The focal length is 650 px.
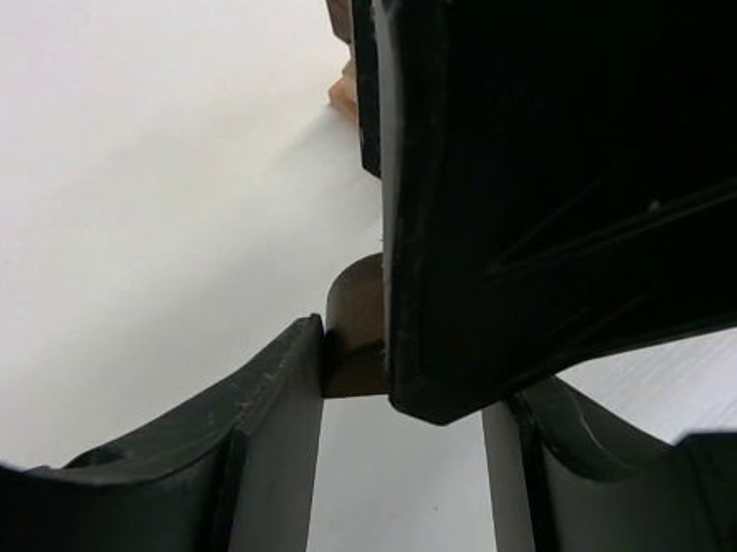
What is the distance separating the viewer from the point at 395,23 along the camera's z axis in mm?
49

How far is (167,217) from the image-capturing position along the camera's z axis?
349 millimetres

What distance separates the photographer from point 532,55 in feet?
0.171

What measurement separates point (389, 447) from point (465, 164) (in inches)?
10.82

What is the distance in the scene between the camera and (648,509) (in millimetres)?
38

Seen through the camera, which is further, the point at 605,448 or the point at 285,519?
the point at 285,519

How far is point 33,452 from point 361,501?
6.32 inches

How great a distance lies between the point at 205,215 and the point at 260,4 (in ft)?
0.415

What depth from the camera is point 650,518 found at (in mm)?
38

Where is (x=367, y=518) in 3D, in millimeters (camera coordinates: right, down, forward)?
(0, 115, 313)

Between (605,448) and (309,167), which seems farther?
(309,167)

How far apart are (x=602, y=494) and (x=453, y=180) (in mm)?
31

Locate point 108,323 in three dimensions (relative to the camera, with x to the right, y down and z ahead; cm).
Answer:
(-13.0, 2.3, 34.0)

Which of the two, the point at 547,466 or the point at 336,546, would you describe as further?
the point at 336,546

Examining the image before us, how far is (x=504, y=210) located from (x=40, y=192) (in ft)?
1.140

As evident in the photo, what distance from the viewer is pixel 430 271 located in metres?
0.072

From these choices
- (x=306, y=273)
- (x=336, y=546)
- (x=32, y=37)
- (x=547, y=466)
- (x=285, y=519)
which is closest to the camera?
(x=547, y=466)

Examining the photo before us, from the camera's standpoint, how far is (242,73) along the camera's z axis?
0.361m

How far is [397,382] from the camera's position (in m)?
0.092

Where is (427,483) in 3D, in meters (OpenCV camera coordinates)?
(0.029, 0.100, 0.314)

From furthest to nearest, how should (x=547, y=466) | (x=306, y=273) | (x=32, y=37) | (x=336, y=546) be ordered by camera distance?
(x=32, y=37) → (x=306, y=273) → (x=336, y=546) → (x=547, y=466)

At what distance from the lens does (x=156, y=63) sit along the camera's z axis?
36.6 centimetres
